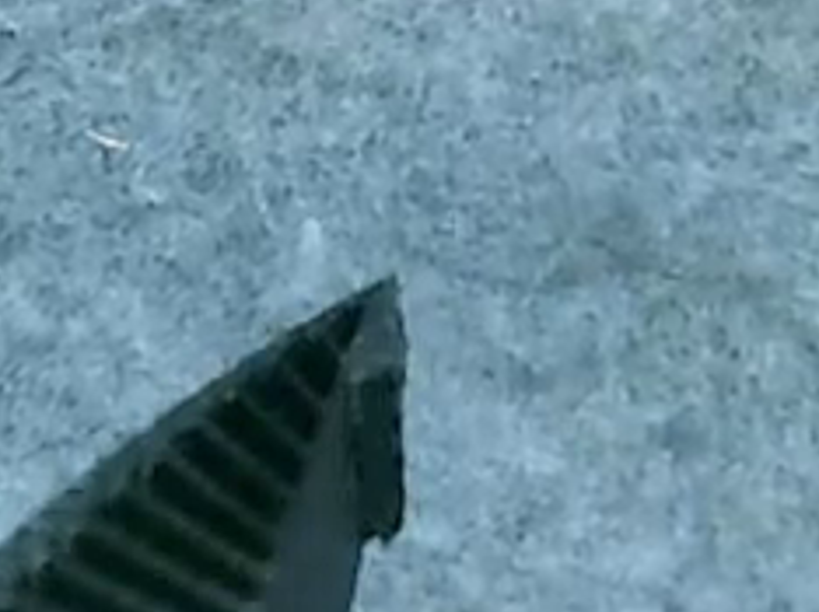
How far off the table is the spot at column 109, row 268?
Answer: Its height is 0.0 cm.
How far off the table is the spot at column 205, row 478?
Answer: Its height is 6.3 cm.
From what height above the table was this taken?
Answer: It's 16.8 cm up.
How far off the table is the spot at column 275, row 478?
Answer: It's 6.0 cm up.
